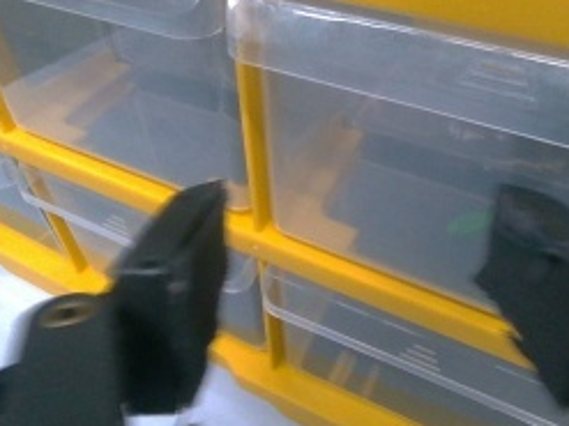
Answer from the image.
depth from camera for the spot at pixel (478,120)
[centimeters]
9.5 centimeters
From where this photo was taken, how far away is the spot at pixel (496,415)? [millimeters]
177 millimeters
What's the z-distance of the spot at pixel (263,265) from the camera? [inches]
6.8 inches
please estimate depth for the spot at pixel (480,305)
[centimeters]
13.9 centimeters
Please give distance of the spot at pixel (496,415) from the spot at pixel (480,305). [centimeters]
6.3 centimeters
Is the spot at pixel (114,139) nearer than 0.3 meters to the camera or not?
yes
